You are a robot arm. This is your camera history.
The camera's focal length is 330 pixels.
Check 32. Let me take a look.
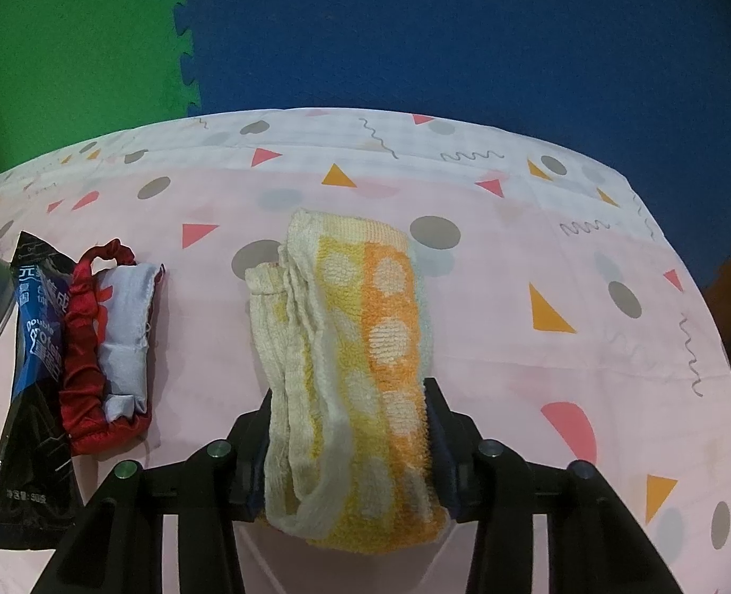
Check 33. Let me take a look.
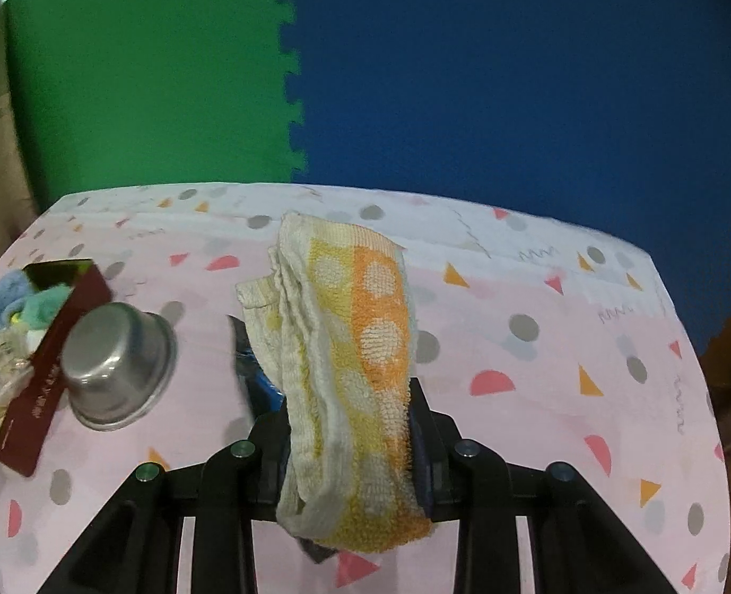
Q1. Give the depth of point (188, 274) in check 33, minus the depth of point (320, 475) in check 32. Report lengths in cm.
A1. 23.6 cm

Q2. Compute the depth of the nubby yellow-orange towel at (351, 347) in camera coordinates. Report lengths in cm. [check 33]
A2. Around 10.5 cm

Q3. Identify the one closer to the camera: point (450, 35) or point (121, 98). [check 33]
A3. Point (450, 35)

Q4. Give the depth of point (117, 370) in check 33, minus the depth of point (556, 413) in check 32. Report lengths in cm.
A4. 7.0 cm

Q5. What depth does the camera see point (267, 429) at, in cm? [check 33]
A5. Around 8.5 cm

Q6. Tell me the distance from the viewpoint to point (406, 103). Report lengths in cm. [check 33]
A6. Around 35.0 cm

